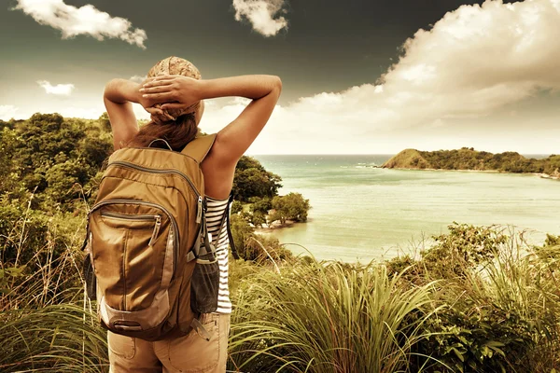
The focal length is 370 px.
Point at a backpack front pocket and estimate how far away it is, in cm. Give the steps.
Pixel: (133, 262)
Edges: (129, 200), (137, 329)
Size in pixels = √((137 − 129)² + (329 − 200)²) = 129 px
True size ≈ 31.6 cm
Depth = focal length × true size / size in pixels = 370 × 31.6 / 129 = 90.6 cm
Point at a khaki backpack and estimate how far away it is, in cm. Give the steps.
Pixel: (147, 239)
Edges: (134, 336), (161, 140)
Size in pixels = √((161 − 134)² + (336 − 140)²) = 198 px
True size ≈ 49.6 cm
Depth = focal length × true size / size in pixels = 370 × 49.6 / 198 = 92.7 cm
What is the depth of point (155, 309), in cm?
91.2
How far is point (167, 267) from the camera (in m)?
0.907
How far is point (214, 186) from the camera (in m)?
1.051
